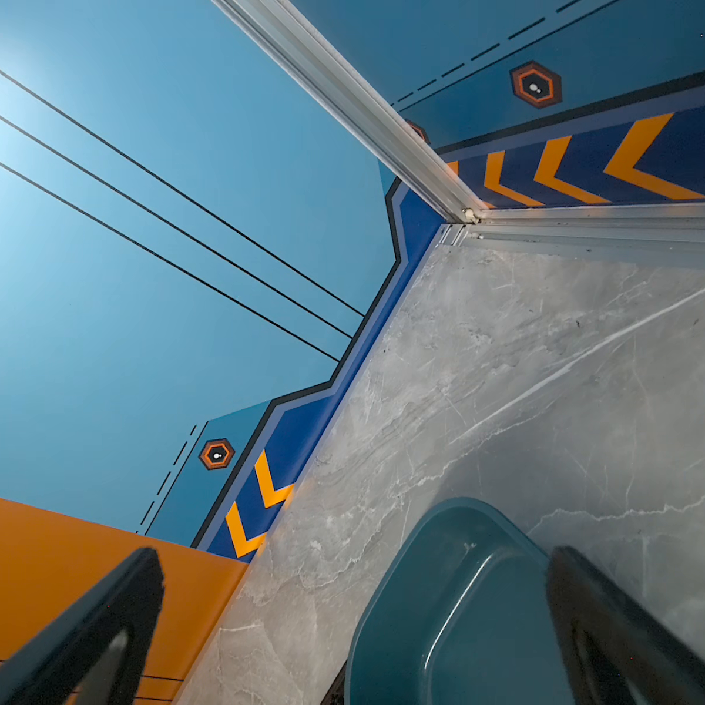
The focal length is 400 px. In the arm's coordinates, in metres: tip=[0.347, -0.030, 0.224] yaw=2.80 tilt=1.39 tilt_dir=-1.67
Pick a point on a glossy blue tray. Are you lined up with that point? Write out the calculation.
Glossy blue tray: pixel (447, 610)
Where the gripper would land if it went straight down: (698, 668)
Offset right in the picture ~ -0.134 m
Offset up in the picture ~ 0.047 m
Picture right, in the arm's axes = (cos(yaw), sin(yaw)) = (cos(2.80), sin(2.80)) = (-0.942, 0.335)
Picture up, in the arm's axes = (-sin(yaw), cos(yaw)) = (-0.335, -0.942)
Move = offset right * picture right + offset up * picture up = -0.134 * (-0.942, 0.335) + 0.047 * (-0.335, -0.942) = (0.110, -0.089) m
Goal = tip + move = (0.347, -0.030) + (0.110, -0.089) = (0.457, -0.119) m
Distance to move = sqrt(0.110**2 + (-0.089)**2) = 0.141 m
Lined up (within 0.02 m)? 0.141 >= 0.02, so no
